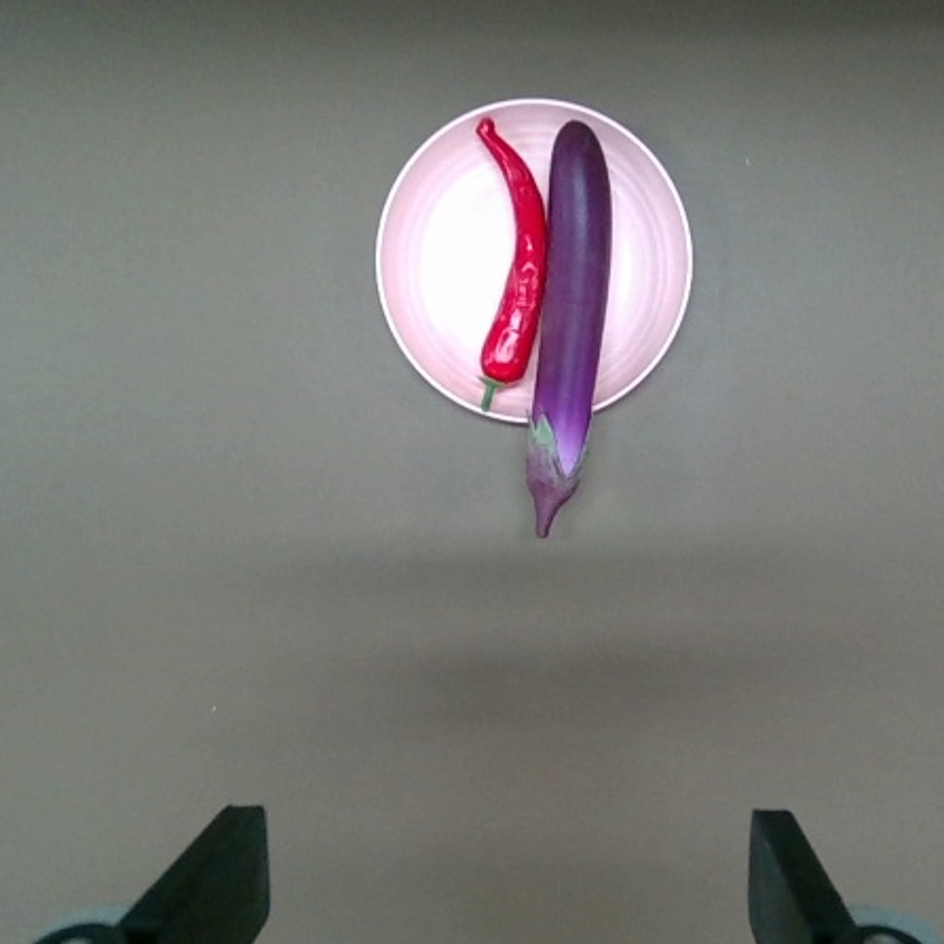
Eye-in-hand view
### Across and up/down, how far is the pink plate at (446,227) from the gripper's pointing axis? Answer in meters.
0.066 meters to the left; 0.215 meters up

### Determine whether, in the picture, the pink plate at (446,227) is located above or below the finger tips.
above

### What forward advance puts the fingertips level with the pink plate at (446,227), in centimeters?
38.0 centimeters

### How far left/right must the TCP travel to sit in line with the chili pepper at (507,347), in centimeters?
2.5 centimeters to the left

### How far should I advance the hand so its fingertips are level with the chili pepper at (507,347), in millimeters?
358 millimeters

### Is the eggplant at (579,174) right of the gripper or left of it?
right

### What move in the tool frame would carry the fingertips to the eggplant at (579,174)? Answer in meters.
0.019 meters to the right; 0.234 meters up; 0.336 meters forward

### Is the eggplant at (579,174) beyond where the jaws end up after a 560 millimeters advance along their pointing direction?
nope

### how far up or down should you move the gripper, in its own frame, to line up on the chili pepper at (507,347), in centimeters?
13.6 centimeters up

